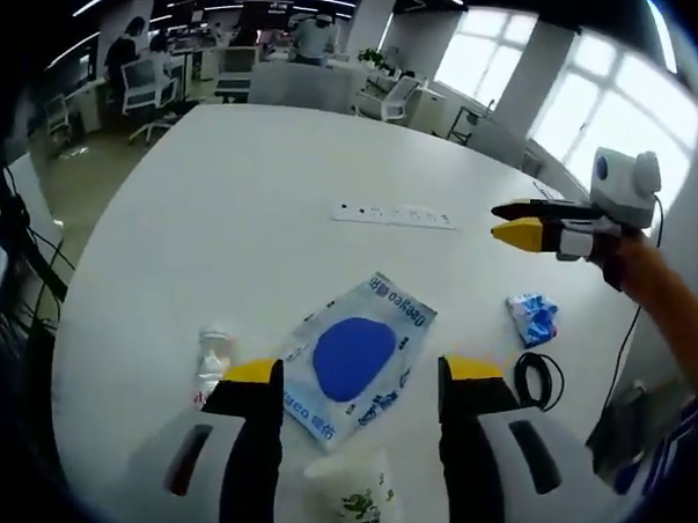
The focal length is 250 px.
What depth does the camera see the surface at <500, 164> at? 1033 millimetres
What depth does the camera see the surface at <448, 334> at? 313 millimetres
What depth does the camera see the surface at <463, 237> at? 474 millimetres
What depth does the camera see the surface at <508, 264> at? 464 millimetres
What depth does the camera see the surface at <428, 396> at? 251 millimetres
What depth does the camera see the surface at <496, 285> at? 408 millimetres
